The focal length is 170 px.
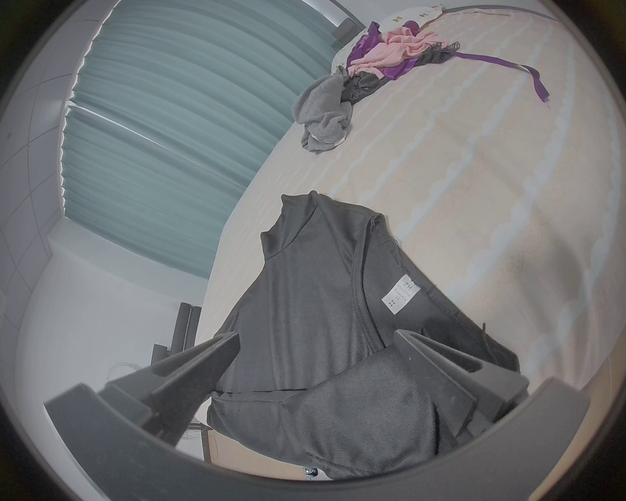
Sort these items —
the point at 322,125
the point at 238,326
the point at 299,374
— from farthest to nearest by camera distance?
the point at 238,326 → the point at 322,125 → the point at 299,374

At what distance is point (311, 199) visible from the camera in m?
0.28

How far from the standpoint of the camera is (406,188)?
0.560 ft

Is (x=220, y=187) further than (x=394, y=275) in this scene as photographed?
Yes

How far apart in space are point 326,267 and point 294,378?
0.480ft

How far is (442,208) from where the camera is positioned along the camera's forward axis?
0.435 ft

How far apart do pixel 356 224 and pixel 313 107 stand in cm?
32.1

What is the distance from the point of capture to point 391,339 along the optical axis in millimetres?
123

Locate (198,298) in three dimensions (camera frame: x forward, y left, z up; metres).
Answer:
(2.092, 1.630, -0.681)

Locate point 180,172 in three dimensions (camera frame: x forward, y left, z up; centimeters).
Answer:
(132.9, 132.2, 78.0)

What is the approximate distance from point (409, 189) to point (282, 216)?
27.9 centimetres

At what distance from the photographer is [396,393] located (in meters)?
0.09

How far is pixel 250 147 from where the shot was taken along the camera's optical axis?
1356mm

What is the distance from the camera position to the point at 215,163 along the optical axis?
1373mm

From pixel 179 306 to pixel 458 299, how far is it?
8.705 feet

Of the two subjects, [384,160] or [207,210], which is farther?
[207,210]

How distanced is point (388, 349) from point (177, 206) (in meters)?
2.21

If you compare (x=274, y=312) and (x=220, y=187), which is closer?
(x=274, y=312)

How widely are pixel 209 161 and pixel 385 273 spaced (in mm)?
1810

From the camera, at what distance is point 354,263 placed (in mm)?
179

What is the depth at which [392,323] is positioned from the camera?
0.13m

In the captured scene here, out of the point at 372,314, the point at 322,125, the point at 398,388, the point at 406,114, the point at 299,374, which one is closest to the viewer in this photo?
the point at 398,388

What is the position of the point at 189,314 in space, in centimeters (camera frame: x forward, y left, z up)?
(184.2, 161.2, -83.1)
